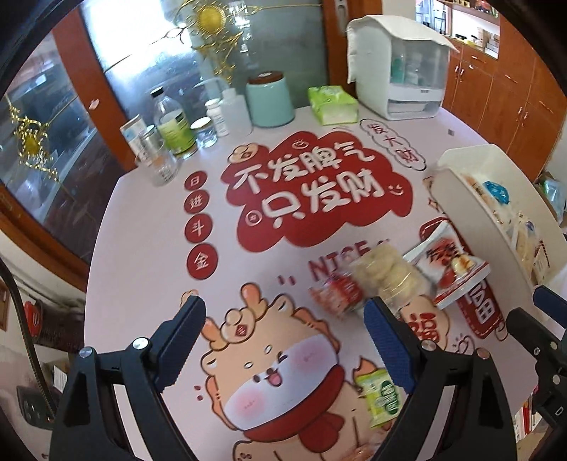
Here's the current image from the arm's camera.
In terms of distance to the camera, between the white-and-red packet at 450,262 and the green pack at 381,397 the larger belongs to the white-and-red packet.
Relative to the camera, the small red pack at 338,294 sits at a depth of 9.1 inches.
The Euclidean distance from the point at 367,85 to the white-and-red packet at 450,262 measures 19.4 inches.
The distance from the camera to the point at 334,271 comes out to 10.8 inches.
